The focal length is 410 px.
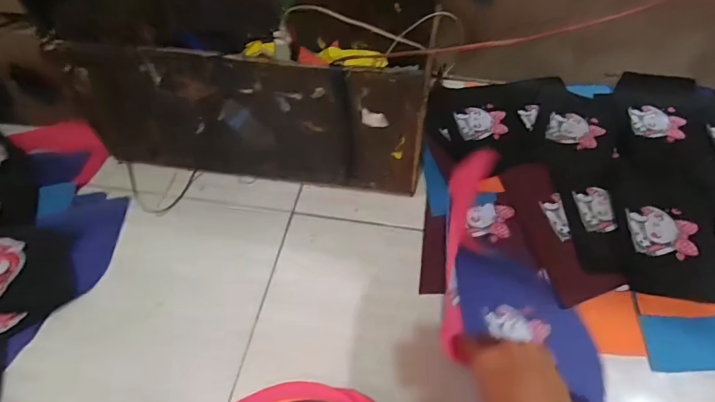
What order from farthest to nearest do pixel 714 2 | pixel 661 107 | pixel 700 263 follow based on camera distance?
pixel 661 107 → pixel 714 2 → pixel 700 263

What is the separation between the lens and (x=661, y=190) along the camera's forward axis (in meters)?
0.670

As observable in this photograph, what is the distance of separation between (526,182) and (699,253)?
25.4 centimetres

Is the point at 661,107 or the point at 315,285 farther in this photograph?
the point at 661,107

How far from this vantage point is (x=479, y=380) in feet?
1.241

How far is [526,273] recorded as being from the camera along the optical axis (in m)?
0.595

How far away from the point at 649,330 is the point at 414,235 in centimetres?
33.2

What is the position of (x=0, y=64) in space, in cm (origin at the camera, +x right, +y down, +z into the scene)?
(-60.5, -23.1, 70.0)

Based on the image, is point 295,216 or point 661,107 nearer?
point 295,216

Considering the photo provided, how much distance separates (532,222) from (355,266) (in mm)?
283

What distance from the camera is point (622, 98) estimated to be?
783 mm

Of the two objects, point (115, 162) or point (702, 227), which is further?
point (115, 162)

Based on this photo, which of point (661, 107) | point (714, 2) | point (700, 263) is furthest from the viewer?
point (661, 107)

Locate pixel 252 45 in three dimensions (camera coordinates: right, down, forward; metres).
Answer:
(-0.198, -0.294, 0.781)

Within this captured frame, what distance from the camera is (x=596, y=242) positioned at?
24.34 inches

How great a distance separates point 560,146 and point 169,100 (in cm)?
65.7

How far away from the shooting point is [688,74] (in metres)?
0.766

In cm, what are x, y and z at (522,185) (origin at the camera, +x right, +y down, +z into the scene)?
(27.4, -2.6, 68.3)

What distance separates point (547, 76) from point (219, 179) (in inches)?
25.69

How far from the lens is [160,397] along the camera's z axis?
1.736 feet

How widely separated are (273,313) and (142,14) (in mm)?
576

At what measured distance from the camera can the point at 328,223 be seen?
0.654 meters

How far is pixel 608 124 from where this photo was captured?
77.1cm
